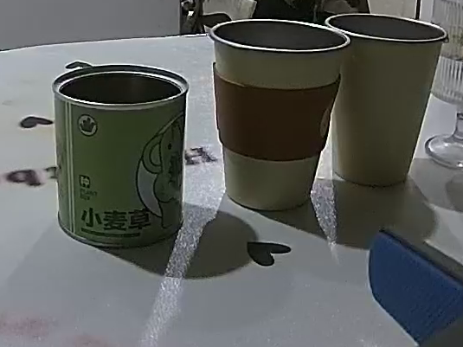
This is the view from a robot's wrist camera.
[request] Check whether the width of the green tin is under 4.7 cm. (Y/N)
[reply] N
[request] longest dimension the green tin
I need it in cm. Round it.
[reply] 10 cm
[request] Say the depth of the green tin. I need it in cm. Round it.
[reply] 31 cm
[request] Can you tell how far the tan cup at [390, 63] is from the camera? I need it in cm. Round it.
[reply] 37 cm
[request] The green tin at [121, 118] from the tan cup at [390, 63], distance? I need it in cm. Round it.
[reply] 17 cm
